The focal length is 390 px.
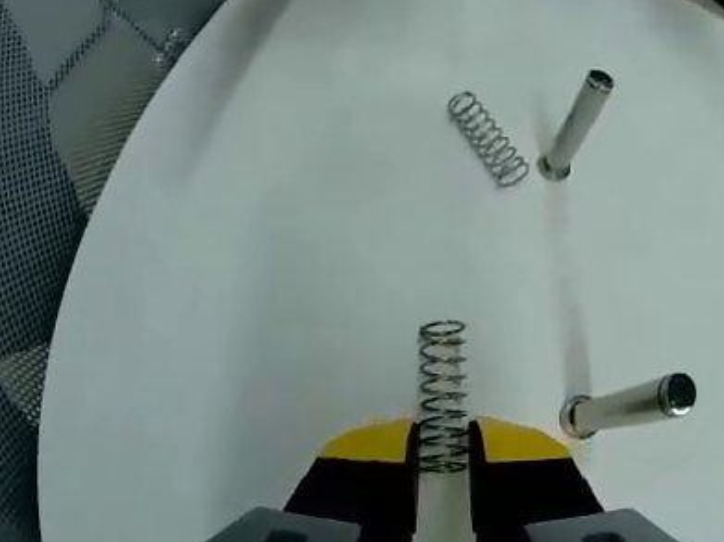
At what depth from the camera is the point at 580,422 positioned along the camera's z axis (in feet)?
0.360

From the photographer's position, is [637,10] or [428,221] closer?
[428,221]

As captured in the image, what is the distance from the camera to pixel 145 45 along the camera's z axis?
0.703ft

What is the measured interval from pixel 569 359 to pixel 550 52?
0.206 meters

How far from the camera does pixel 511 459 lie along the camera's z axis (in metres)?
0.078

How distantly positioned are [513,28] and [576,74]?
61 millimetres

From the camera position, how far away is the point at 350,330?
138 millimetres

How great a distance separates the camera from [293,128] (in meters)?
0.182

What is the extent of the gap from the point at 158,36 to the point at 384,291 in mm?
252

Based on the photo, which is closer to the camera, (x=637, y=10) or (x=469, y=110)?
(x=469, y=110)

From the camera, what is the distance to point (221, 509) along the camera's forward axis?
0.111m

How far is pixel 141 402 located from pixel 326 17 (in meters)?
0.253

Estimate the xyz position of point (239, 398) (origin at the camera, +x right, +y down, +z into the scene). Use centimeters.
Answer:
(-4.4, 4.4, 12.8)

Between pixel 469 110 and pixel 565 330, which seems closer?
pixel 565 330

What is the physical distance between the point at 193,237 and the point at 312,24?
0.556 ft

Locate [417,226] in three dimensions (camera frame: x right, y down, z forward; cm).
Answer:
(2.2, -1.8, 15.5)

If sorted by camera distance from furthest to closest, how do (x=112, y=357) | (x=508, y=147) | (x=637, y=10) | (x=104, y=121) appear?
(x=637, y=10) → (x=104, y=121) → (x=508, y=147) → (x=112, y=357)

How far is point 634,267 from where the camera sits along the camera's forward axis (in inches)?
5.60

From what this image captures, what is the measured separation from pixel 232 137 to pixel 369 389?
0.136m

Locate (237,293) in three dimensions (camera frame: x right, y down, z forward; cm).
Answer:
(-4.8, 0.9, 14.5)

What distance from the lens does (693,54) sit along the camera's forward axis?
0.233 metres

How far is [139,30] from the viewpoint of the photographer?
0.207 metres

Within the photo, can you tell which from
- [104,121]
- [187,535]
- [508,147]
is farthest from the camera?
[104,121]
